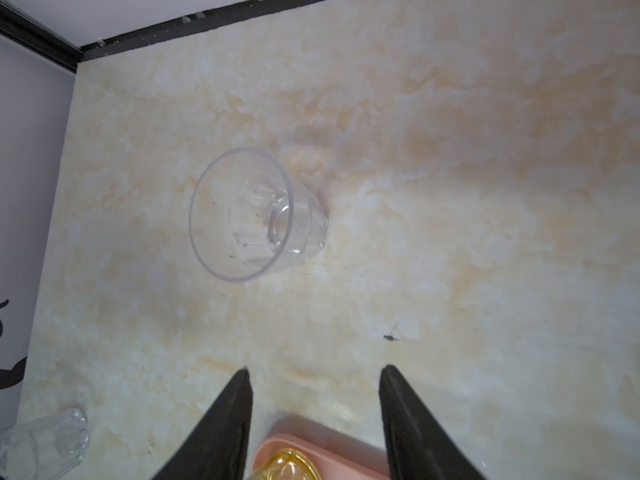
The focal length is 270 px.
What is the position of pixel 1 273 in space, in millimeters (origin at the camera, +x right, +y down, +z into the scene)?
(-516, 50, 426)

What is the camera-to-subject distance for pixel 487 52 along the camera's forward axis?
206 millimetres

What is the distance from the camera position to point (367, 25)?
9.59 inches

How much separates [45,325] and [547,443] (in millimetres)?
603

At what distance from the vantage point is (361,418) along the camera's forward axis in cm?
22.5

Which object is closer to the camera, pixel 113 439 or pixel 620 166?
pixel 620 166

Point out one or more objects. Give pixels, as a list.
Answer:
- lone clear glass (253, 216)

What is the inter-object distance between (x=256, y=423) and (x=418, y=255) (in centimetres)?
21.0

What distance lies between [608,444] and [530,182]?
15.7cm

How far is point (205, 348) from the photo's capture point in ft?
0.948

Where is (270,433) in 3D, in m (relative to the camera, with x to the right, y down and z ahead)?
(-0.046, 0.166, 0.254)

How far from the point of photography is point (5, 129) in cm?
40.5

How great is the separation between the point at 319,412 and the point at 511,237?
0.659ft

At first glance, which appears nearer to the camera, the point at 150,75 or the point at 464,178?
the point at 464,178

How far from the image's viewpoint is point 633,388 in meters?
0.168

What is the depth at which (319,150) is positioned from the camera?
254mm

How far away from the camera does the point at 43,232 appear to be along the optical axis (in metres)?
0.464

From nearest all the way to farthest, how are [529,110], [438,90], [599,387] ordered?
[599,387]
[529,110]
[438,90]
